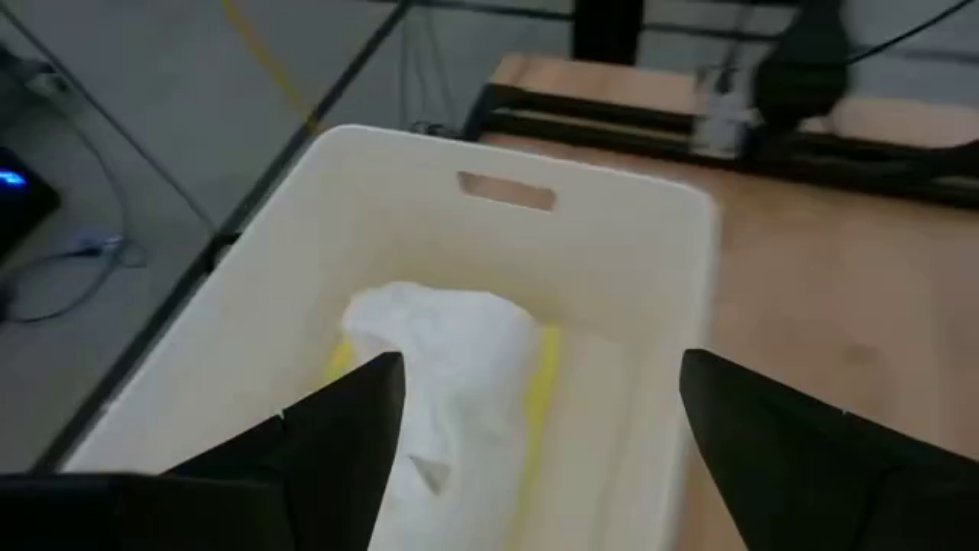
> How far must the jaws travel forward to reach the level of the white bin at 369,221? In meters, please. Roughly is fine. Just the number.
0.32
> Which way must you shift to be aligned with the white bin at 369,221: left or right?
left
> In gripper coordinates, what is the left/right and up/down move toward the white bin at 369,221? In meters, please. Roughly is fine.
0.12 left; 0.04 down
